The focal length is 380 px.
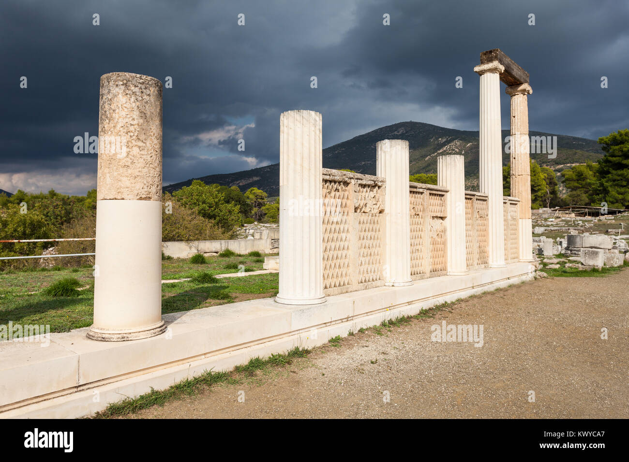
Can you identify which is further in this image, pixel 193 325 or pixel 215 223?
pixel 215 223

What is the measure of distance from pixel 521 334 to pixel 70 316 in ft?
23.0

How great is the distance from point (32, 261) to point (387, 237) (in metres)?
14.8

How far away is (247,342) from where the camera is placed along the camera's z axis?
4641mm

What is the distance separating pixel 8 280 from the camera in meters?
9.66

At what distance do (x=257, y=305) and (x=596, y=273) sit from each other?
14322 millimetres

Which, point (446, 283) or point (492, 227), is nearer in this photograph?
point (446, 283)

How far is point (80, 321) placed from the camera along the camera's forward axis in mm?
5188

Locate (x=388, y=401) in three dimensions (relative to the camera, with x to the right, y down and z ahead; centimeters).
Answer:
(74, 170, 384)

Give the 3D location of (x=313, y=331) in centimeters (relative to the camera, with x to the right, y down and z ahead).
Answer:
(-1, 142, 545)

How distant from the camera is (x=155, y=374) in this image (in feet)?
12.5

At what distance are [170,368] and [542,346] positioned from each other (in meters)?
5.20

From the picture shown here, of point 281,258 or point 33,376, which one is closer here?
point 33,376

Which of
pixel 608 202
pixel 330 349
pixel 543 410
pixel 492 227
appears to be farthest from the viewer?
pixel 608 202

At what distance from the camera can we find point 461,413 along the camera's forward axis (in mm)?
3557

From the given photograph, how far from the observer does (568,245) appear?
20.2 metres

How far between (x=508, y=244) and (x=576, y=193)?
5647 cm

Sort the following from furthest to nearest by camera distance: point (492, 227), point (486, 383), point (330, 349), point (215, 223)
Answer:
1. point (215, 223)
2. point (492, 227)
3. point (330, 349)
4. point (486, 383)

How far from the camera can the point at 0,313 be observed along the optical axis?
568cm

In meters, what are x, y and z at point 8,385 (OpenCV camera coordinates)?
(-2.34, 1.18, 2.94)

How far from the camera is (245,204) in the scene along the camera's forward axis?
61.5 meters

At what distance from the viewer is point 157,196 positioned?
422 cm

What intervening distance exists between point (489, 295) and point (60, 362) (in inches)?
372
